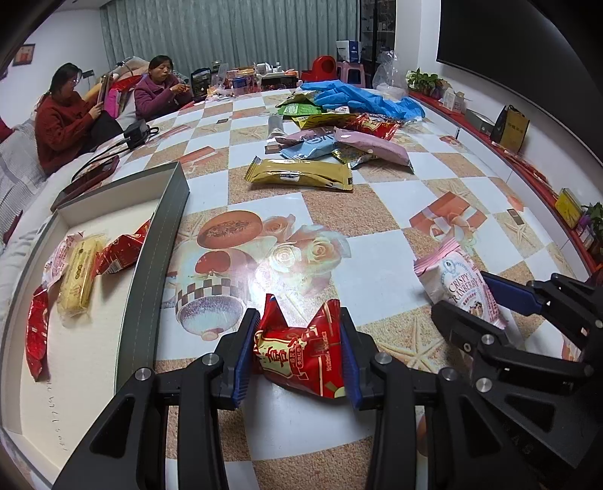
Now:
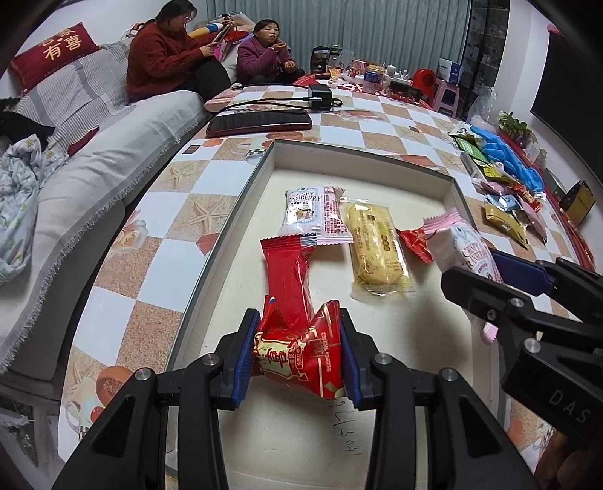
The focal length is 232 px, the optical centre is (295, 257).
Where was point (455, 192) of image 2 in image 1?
[175, 177]
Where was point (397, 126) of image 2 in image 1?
[200, 127]
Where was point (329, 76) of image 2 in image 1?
[206, 96]
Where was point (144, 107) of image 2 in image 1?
[52, 182]
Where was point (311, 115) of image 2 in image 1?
[122, 157]
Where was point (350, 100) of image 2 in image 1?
[173, 121]
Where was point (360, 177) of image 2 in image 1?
[110, 209]
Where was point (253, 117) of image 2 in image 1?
[78, 182]
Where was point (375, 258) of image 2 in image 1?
[67, 289]
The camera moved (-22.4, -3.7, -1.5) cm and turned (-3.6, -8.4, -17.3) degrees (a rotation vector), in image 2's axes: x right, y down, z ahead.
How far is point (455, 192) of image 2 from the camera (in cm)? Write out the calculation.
Same point in image 1: (175, 177)
Lens distortion: too large to triangulate
Depth ≈ 19.7 cm
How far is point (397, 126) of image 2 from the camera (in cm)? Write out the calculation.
Same point in image 1: (200, 127)
Lens distortion: too large to triangulate
Depth ≈ 34.4 cm
